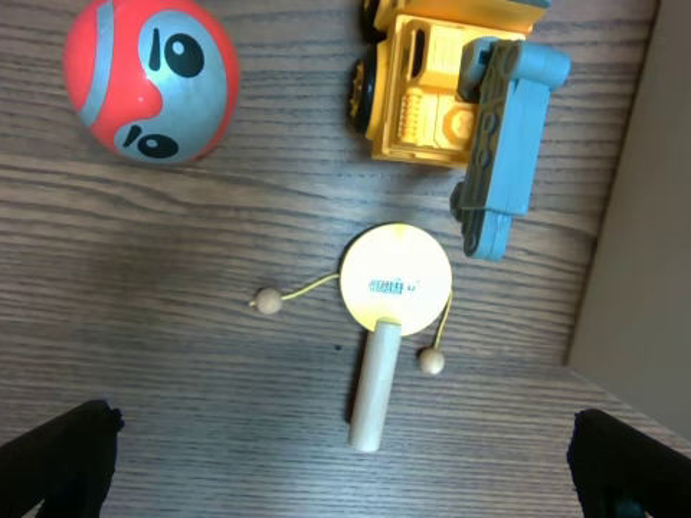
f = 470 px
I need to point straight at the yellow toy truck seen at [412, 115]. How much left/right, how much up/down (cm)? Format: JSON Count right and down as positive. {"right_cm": 2.2, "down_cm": -4.7}
